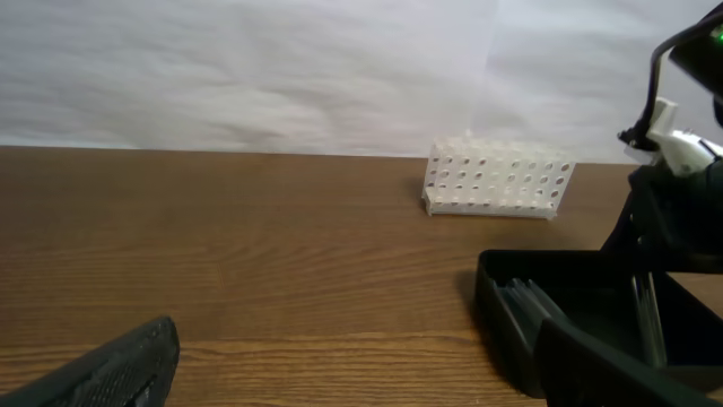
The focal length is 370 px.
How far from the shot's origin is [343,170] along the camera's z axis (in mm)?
584

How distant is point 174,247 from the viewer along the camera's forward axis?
1.279ft

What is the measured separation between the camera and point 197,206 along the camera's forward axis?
0.461m

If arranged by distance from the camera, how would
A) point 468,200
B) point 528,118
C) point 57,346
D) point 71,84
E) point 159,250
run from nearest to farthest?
point 57,346
point 159,250
point 468,200
point 71,84
point 528,118

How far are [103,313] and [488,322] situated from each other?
0.334 meters

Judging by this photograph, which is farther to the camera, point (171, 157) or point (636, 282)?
point (171, 157)

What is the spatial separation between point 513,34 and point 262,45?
383 mm

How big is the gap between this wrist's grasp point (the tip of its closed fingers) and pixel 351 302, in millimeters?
252

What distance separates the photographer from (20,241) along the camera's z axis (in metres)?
0.377

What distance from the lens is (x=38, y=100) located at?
541mm

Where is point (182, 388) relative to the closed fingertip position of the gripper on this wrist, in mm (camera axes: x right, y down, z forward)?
(-122, 95, 161)

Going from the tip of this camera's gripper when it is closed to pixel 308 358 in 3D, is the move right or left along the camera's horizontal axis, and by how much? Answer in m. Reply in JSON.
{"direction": "left", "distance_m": 0.036}

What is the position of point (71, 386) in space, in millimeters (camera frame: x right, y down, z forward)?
(-49, 32, 63)

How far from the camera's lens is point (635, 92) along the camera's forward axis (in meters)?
0.634

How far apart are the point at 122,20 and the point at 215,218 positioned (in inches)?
12.37

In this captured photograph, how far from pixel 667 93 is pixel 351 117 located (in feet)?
1.838

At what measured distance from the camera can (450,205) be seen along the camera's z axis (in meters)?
0.489

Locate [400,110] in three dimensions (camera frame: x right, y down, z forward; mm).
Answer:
(76, -157, 607)

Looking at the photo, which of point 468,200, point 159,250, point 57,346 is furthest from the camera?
point 468,200

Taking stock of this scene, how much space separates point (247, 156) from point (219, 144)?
0.053m

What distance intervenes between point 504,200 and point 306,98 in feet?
1.099

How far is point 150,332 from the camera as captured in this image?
0.086m

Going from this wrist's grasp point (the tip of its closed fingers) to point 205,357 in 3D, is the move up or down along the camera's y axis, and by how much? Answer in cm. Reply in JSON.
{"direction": "down", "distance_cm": 8.2}

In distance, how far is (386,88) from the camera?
587mm

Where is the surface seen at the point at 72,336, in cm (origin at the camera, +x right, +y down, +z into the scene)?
(-22.3, 10.4, 28.7)

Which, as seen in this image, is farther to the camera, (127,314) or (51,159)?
(51,159)
